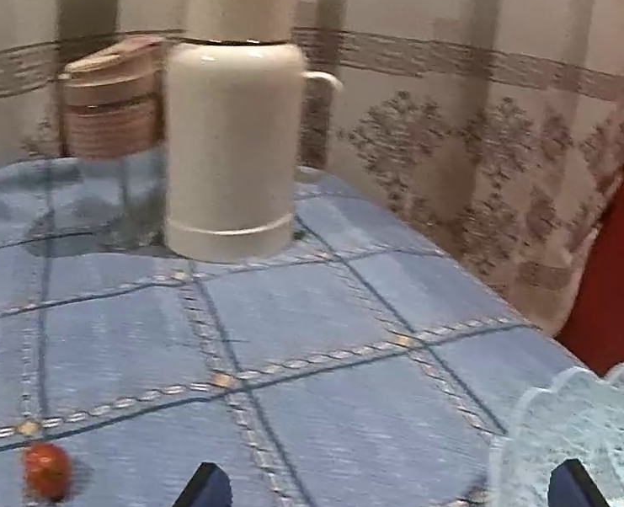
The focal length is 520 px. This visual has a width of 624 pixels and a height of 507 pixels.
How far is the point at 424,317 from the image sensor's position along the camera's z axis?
14.90 inches

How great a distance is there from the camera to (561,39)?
0.745m

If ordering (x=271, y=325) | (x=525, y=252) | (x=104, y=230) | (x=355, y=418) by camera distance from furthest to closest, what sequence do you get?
(x=525, y=252), (x=104, y=230), (x=271, y=325), (x=355, y=418)

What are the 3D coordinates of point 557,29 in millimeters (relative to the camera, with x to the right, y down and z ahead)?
(384, -387, 731)

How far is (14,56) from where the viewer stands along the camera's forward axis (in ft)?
1.447

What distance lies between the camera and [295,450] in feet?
0.857

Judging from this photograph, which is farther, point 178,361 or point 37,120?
point 37,120

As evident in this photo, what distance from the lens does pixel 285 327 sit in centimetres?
35.8

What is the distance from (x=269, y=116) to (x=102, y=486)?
29.4cm

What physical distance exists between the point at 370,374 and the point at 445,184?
572 millimetres

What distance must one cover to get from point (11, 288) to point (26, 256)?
0.182 feet

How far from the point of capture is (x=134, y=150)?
0.411 metres

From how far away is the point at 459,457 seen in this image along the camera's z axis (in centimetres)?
26.1

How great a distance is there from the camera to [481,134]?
771mm

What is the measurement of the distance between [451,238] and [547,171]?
0.210 metres

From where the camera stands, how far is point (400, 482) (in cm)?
24.4

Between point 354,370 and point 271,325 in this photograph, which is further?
point 271,325

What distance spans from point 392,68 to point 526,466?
548 millimetres

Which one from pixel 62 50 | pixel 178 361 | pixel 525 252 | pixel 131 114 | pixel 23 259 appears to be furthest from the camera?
pixel 525 252

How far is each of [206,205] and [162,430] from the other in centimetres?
21.2

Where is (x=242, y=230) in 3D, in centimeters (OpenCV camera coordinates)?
(-5.9, -2.0, 44.1)

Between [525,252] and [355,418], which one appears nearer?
[355,418]

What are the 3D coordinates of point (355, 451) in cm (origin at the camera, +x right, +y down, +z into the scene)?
(2.2, 10.6, 26.2)
